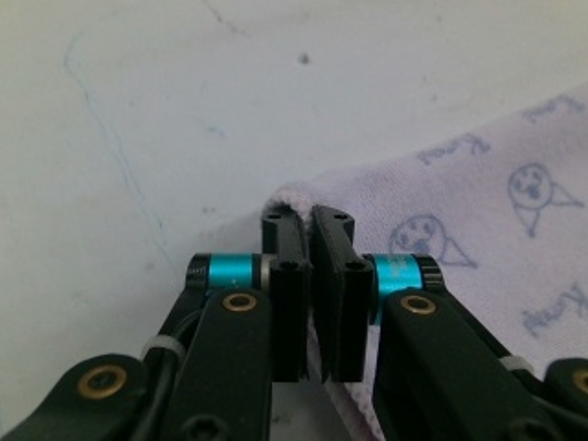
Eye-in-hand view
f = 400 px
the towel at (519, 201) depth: 15.1 cm
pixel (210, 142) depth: 14.5 cm
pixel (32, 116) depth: 13.8 cm
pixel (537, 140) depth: 17.3 cm
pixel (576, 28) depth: 22.9 cm
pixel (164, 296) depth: 11.3 cm
